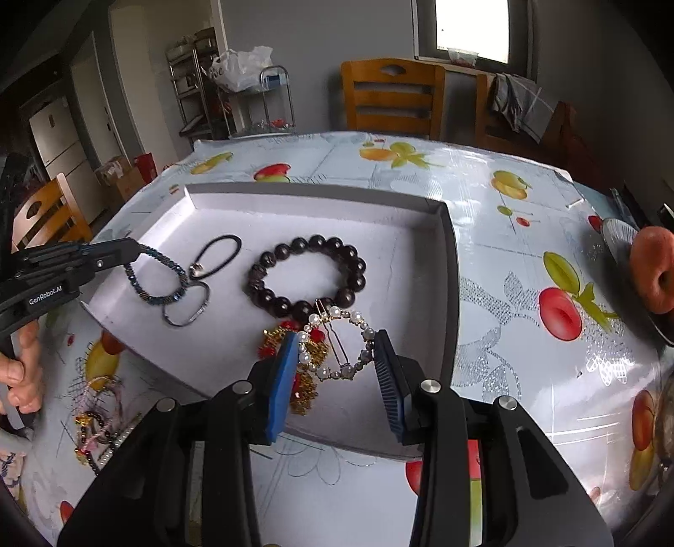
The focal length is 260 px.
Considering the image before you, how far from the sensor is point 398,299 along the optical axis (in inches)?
6.92

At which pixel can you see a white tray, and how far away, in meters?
(422, 261), 0.197 meters

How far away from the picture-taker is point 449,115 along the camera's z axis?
84.5cm

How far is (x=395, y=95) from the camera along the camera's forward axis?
83.4 cm

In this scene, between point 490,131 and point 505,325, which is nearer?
point 505,325

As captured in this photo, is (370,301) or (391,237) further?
(391,237)

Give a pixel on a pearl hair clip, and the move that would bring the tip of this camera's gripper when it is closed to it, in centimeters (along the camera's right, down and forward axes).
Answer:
(337, 343), offset (0.1, 0.5, 2.5)

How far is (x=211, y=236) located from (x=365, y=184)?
0.599ft

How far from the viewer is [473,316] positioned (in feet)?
0.535

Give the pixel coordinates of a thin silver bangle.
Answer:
(188, 305)

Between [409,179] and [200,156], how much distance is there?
41.7 cm

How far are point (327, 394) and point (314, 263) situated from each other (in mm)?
105

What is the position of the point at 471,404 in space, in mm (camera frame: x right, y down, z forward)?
(47, 44, 71)

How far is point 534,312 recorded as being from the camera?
6.17 inches

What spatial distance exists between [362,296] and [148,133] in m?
2.399

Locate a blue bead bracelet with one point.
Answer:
[158, 279]

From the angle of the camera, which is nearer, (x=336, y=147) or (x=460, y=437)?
(x=460, y=437)

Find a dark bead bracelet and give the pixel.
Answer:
(307, 275)

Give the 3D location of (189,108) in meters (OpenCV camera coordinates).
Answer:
(-1.370, -1.594, 1.804)

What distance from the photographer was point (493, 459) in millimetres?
50

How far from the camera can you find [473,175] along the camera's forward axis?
0.298 metres

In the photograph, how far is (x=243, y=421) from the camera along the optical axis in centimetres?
6.3
